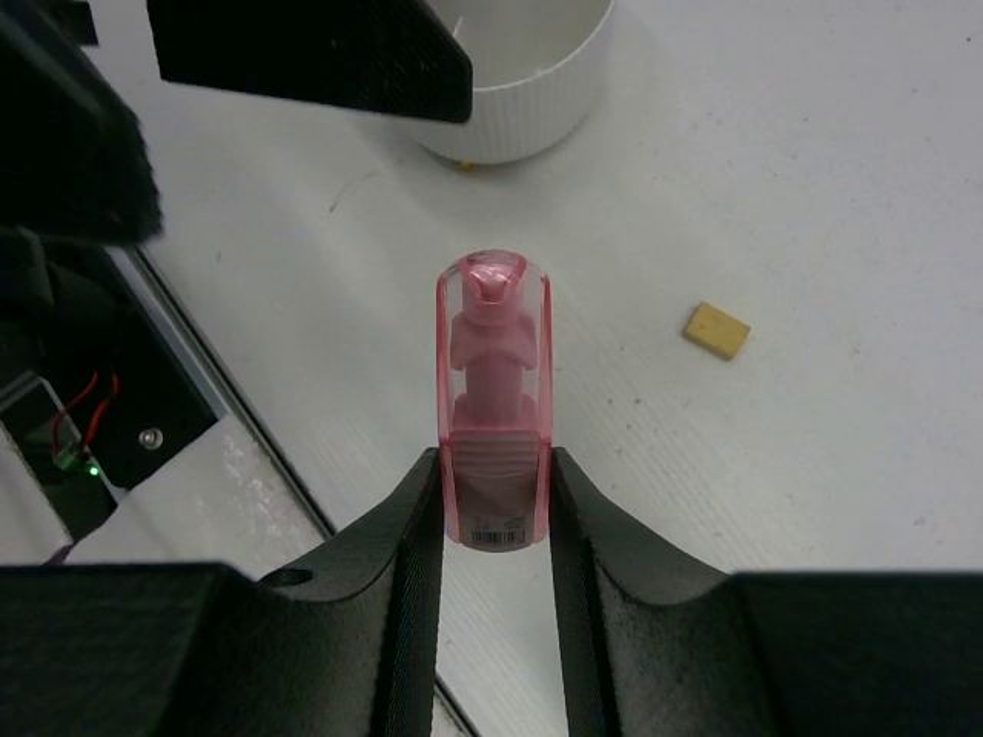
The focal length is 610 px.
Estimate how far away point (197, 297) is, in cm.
39.0
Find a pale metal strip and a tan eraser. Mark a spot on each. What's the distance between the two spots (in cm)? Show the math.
Pale metal strip: pixel (232, 403), depth ≈ 37.3 cm
Tan eraser: pixel (718, 329), depth ≈ 35.3 cm
Gap across the image ≈ 29.7 cm
Depth gap = 37.3 - 35.3 = 2.0 cm
Straight-line distance = sqrt(gap across the image^2 + depth gap^2) = sqrt(29.7^2 + 2.0^2) = 29.8 cm
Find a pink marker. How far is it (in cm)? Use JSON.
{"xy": [492, 392], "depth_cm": 12.2}
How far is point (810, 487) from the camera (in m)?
0.34
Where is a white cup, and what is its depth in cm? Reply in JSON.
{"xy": [530, 92], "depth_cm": 30.5}
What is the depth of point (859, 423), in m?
0.35
